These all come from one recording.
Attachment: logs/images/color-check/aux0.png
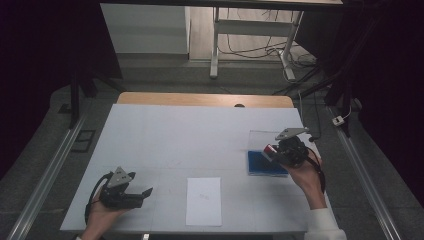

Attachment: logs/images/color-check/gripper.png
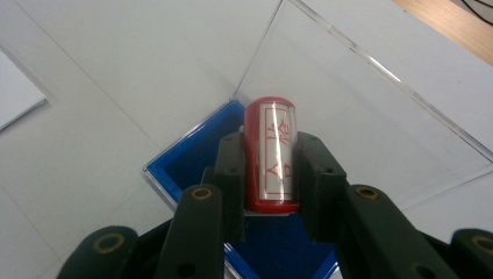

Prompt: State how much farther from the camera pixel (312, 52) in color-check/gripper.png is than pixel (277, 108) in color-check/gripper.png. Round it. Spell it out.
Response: thirteen centimetres

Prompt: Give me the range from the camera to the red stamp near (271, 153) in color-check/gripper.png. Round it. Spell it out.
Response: nine centimetres

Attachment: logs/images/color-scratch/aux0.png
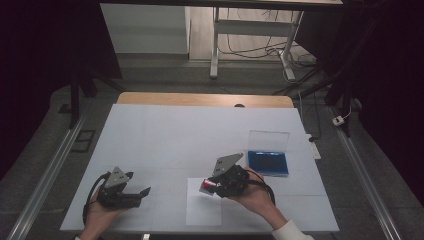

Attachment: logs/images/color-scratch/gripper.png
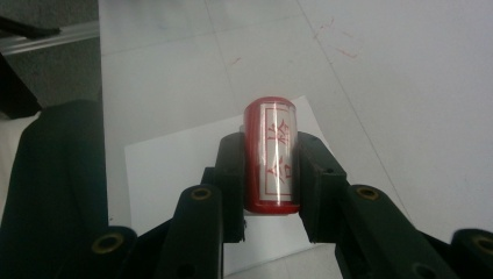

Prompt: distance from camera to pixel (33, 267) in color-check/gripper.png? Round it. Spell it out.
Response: fifteen centimetres

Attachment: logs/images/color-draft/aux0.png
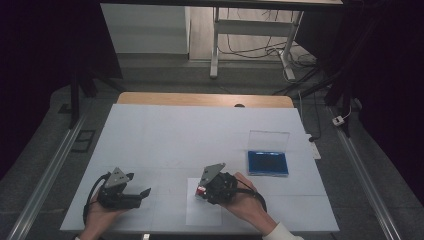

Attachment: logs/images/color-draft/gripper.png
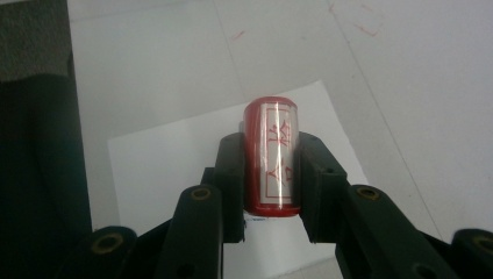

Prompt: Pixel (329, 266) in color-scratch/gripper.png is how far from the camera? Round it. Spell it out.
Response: sixteen centimetres

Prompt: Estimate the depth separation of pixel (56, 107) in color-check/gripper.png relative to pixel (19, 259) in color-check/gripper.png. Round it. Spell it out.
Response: four centimetres

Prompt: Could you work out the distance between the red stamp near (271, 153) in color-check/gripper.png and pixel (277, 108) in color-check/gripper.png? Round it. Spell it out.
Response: two centimetres

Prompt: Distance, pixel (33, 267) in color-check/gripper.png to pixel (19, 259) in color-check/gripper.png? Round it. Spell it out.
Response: one centimetre

